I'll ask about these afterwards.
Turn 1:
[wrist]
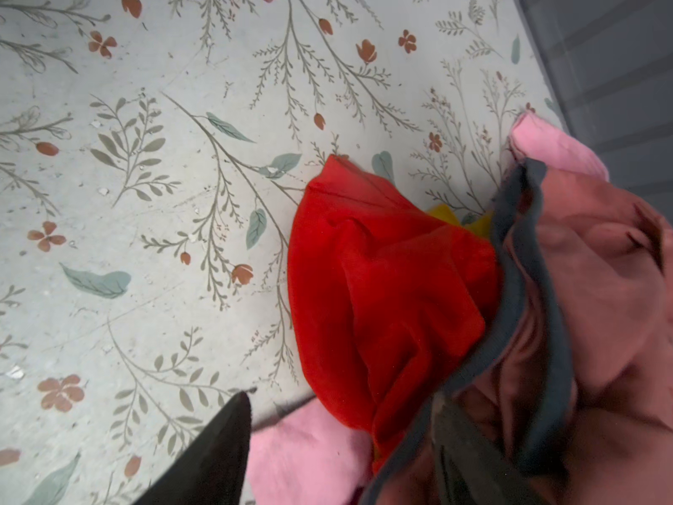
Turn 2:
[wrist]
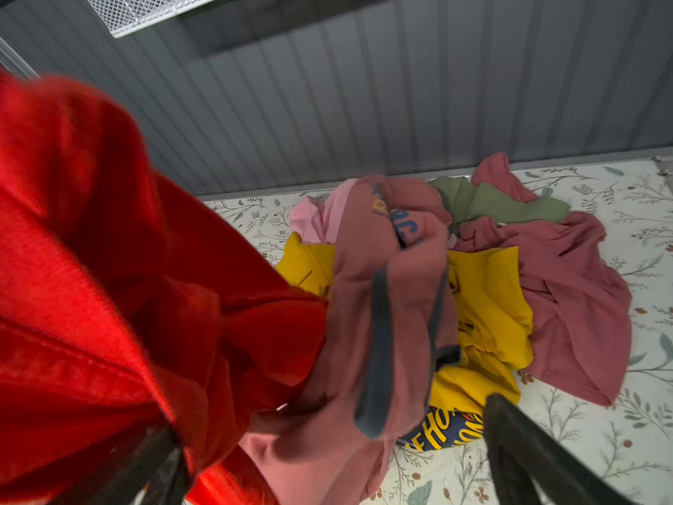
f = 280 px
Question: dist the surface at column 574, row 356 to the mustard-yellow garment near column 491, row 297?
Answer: 10.5 centimetres

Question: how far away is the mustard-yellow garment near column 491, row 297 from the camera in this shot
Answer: 32.2 centimetres

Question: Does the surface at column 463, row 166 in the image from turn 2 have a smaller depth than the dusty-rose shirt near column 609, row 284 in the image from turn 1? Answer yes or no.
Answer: no

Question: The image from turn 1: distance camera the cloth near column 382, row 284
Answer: 15.2 centimetres

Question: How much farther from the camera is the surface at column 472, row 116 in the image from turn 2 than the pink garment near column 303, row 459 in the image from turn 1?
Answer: 30.1 centimetres

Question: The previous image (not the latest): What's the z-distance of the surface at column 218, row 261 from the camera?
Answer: 16.3 centimetres

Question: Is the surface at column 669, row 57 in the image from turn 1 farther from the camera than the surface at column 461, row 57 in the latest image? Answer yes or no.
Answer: no

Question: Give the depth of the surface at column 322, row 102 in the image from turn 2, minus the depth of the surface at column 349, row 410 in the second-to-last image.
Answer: 34.6 centimetres

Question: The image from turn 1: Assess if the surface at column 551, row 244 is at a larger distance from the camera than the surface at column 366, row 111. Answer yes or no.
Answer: no

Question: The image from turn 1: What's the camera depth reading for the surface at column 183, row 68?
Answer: 15.7 centimetres

